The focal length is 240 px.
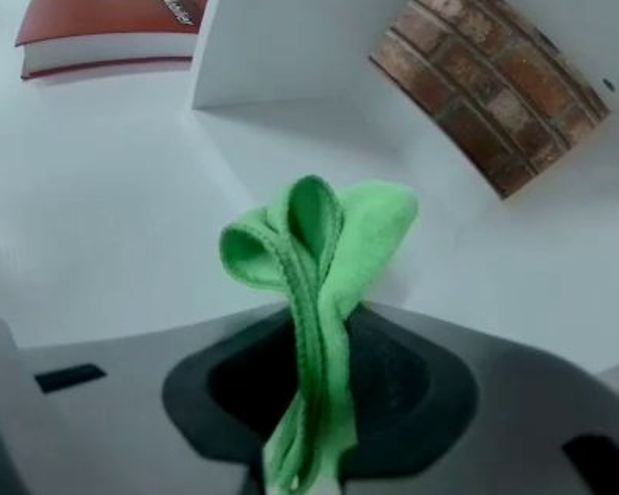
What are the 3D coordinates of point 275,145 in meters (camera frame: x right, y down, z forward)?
(-0.031, -0.088, 0.193)

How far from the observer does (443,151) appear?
0.819 feet

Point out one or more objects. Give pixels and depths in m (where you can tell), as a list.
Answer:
- cloth (319, 241): 0.105 m
- compartment floor (588, 247)

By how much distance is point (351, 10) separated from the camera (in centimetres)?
15.1

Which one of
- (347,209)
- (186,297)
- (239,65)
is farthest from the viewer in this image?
(239,65)

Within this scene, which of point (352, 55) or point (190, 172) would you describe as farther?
point (352, 55)

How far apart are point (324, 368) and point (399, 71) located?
396 millimetres

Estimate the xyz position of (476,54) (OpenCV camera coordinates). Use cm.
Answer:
(23.2, -25.0, 20.8)

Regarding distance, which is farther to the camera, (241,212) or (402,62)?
(402,62)

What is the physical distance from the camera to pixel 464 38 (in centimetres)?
20.4

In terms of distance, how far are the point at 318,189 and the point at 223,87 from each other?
14.3cm

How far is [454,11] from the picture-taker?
0.617 ft

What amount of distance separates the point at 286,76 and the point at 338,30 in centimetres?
7.2

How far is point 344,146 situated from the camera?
0.772 feet

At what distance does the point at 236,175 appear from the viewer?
0.166 m

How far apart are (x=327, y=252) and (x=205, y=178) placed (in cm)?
10.8

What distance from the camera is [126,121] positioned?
0.142 meters

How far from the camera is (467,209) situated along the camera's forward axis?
26.4 cm
